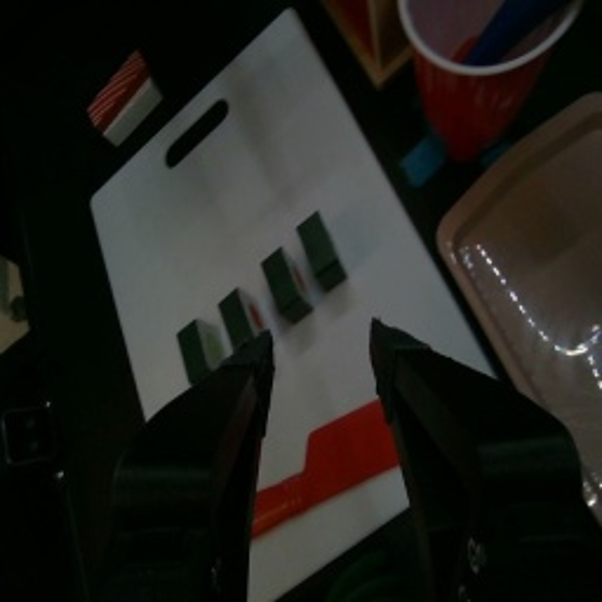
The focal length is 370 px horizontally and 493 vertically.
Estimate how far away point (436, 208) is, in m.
0.303
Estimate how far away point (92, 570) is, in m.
0.337
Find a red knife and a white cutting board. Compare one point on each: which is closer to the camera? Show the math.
Red knife: at (358, 445), depth ~ 28.5 cm
White cutting board: at (177, 241), depth ~ 37.8 cm
Depths: 28.5 < 37.8
Closer: red knife
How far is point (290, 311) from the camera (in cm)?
29.3
